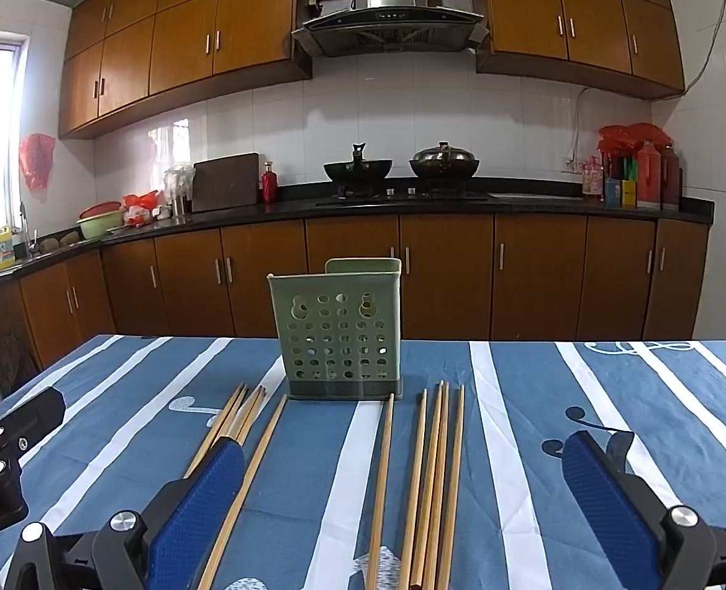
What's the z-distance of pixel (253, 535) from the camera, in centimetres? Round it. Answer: I'd say 23 centimetres.
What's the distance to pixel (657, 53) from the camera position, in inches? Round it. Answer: Pixel (657, 53) sits about 49 inches away.
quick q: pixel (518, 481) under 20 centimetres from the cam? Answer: Nope.
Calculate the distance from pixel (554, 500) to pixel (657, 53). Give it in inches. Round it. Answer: About 88 inches apart.
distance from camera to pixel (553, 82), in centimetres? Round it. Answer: It's about 172 centimetres away.
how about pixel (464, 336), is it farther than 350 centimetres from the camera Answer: Nope.
